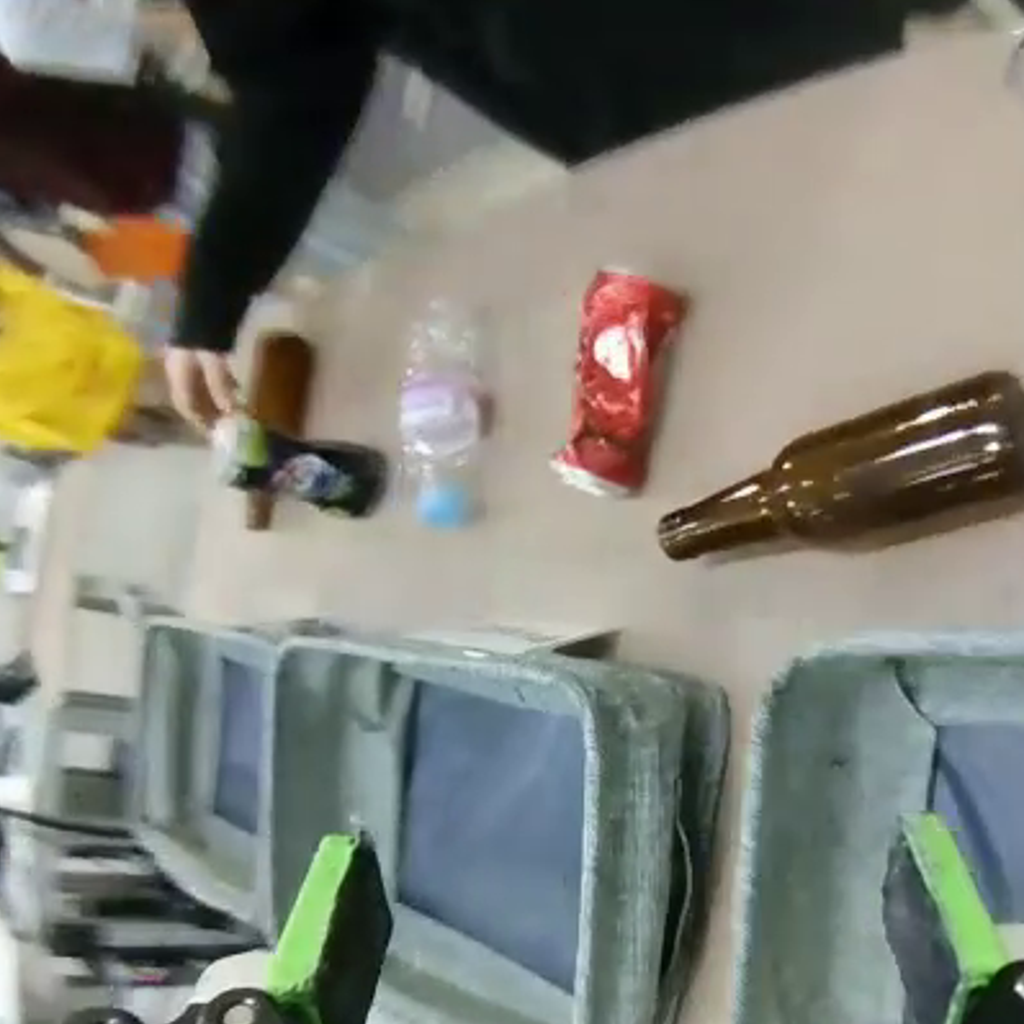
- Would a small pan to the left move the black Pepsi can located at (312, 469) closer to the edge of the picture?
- no
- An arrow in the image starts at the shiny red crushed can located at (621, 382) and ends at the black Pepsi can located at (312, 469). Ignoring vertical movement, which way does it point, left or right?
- left
